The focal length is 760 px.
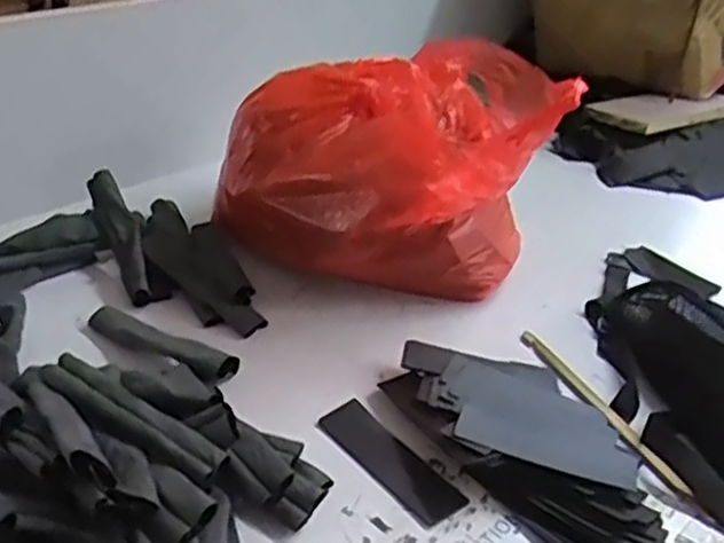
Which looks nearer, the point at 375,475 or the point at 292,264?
the point at 375,475

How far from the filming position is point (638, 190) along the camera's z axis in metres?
1.179

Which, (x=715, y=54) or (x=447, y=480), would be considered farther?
(x=715, y=54)

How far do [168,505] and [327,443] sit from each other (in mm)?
183

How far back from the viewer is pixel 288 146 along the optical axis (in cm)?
81.8

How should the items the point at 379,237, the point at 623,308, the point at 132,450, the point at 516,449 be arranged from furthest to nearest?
the point at 623,308 → the point at 379,237 → the point at 516,449 → the point at 132,450

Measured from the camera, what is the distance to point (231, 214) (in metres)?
0.892

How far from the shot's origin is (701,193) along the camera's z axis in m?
1.199

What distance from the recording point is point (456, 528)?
0.618 meters

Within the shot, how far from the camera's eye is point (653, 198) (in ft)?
3.886

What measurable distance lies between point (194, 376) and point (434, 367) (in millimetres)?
227

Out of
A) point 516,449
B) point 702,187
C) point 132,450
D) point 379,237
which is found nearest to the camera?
point 132,450

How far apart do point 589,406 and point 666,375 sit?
9.2 centimetres

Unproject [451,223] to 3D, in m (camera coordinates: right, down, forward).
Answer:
(0.096, -0.051, 0.817)

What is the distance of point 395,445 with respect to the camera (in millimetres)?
685

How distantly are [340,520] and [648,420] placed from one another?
309 millimetres

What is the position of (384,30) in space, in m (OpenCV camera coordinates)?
(0.045, -0.486, 1.540)

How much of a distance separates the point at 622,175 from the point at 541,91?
0.372 m

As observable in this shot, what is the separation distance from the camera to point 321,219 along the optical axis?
2.587 feet

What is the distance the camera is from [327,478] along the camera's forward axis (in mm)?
641

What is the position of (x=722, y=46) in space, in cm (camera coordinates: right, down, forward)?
(55.8, -34.9, 118.3)

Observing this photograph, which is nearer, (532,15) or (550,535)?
(550,535)

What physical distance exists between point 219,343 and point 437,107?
0.331 metres
